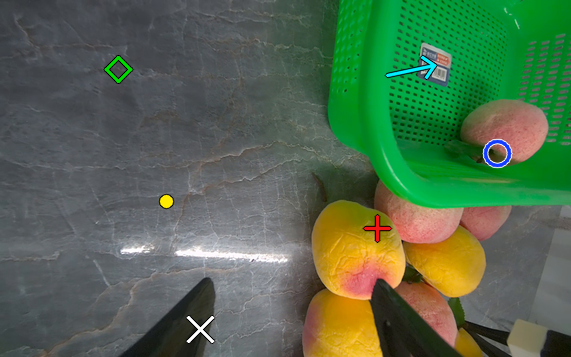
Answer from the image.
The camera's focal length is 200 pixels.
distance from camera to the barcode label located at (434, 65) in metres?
0.233 m
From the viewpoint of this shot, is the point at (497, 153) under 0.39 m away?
Yep
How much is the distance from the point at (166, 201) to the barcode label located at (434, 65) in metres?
0.309 m
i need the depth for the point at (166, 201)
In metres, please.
0.150 m
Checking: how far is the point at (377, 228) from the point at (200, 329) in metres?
0.132 m
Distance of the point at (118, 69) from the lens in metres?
0.129 m
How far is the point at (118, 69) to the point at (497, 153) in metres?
0.370 m
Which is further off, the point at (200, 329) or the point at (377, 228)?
The point at (377, 228)
